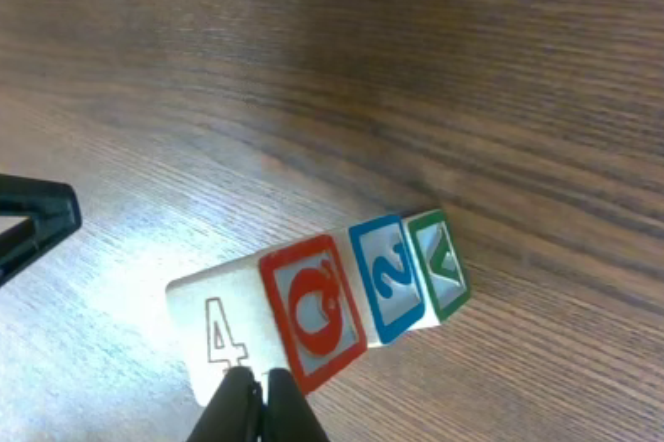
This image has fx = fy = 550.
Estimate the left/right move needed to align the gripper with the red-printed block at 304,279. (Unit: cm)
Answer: right: 1.0 cm
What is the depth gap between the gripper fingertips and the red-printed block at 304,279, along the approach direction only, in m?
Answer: around 0.026 m
